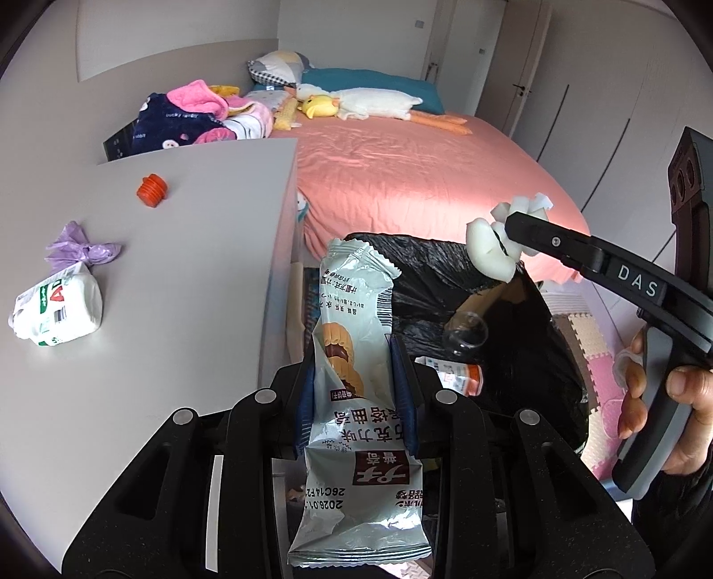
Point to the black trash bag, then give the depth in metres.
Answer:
(503, 339), 0.452 metres

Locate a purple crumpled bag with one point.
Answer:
[81, 252]

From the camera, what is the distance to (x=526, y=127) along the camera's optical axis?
2050mm

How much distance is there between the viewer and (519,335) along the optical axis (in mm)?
405

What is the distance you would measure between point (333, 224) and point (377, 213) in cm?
15.4

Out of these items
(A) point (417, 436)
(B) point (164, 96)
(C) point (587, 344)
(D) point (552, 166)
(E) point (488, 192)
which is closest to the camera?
(A) point (417, 436)

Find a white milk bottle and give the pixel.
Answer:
[58,311]

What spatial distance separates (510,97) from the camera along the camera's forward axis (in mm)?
1989

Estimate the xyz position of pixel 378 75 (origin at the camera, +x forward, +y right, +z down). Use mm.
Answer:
(1573, 148, -1516)

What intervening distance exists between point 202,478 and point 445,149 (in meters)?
1.46

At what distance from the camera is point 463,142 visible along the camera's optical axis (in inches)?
52.90

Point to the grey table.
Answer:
[177, 277]

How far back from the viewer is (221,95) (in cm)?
69.5

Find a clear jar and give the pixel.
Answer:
(466, 336)

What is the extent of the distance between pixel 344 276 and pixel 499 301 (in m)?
0.46

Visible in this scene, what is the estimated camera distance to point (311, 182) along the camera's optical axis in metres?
0.85

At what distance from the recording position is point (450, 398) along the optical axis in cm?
7.6

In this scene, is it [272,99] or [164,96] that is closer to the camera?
[164,96]

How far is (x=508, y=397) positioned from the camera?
1.331ft

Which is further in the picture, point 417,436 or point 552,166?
point 552,166

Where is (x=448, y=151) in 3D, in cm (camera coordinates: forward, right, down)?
(121.3, 45.7, -66.2)

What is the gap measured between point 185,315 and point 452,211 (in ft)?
3.09

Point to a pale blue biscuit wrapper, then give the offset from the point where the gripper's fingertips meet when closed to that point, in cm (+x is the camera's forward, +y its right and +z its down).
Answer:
(351, 339), offset (-2.1, -0.2, -1.2)
